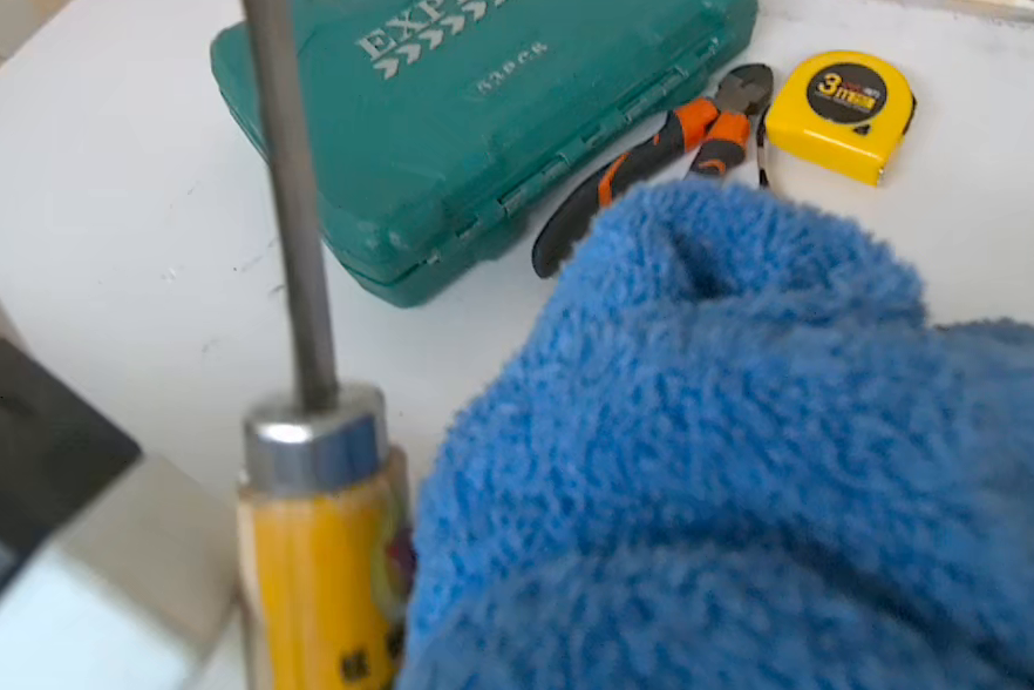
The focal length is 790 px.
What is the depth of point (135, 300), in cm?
40.8
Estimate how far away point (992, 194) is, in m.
0.35
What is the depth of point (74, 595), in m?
0.08
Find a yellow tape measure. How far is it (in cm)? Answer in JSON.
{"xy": [837, 113], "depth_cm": 36.2}
